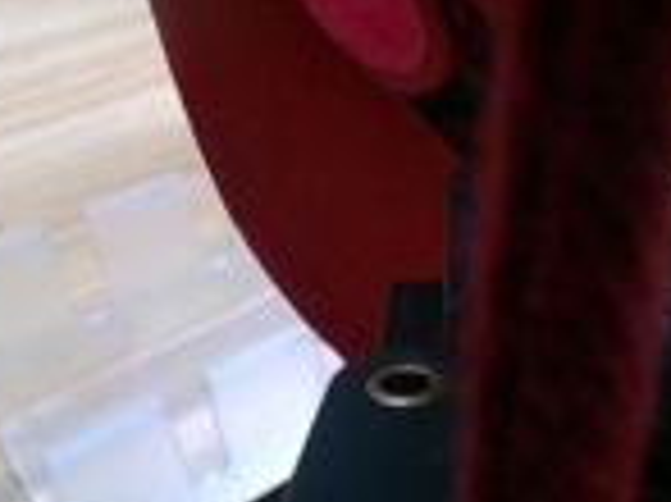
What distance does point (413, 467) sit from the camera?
68mm

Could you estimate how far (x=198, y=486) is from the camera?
33.6 centimetres

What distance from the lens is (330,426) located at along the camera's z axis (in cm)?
7.3

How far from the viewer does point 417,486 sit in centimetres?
6.6

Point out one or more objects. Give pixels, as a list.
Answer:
- red fabric (568, 312)

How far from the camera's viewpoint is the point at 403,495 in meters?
0.065
